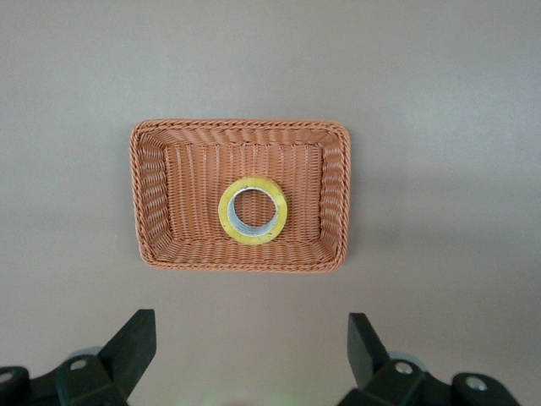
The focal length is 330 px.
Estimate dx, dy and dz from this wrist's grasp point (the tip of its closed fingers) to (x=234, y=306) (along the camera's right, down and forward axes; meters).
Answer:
(-0.063, 0.128, 0.460)

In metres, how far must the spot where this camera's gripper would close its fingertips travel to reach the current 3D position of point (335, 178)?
0.40

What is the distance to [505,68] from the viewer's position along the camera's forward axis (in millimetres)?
534

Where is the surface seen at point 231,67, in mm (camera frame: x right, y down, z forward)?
(-69, -231, 540)

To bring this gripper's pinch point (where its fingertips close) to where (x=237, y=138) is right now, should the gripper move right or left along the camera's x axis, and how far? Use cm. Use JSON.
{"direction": "left", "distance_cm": 4.9}

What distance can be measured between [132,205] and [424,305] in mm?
574

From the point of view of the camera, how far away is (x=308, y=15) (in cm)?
52.4

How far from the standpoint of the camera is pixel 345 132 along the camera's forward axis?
0.50 metres

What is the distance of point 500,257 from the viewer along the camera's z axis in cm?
59.5

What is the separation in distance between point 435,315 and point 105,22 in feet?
2.55

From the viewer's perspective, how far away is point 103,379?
0.326 ft

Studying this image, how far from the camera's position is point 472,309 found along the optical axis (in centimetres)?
61.6

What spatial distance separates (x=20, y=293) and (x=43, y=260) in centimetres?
8.4

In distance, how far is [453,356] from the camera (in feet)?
2.08

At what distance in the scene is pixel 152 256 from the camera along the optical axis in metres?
0.55

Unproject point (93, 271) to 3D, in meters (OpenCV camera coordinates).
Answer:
(-0.340, 0.122, 0.615)

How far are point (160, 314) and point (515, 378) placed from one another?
707mm

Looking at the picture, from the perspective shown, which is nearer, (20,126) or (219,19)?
(219,19)

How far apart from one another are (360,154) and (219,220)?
275mm

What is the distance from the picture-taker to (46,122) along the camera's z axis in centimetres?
56.3

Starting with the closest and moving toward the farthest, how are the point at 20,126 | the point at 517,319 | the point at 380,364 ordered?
the point at 380,364 → the point at 20,126 → the point at 517,319

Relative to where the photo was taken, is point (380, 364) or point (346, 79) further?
point (346, 79)

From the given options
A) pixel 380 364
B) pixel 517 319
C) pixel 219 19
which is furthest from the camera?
pixel 517 319

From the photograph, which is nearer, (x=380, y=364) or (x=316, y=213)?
(x=380, y=364)

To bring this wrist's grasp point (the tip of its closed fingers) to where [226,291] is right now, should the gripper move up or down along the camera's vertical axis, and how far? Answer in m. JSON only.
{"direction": "down", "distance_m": 0.098}

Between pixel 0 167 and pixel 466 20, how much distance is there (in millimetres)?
831

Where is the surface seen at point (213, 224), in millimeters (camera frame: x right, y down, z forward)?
(-109, 33, 597)
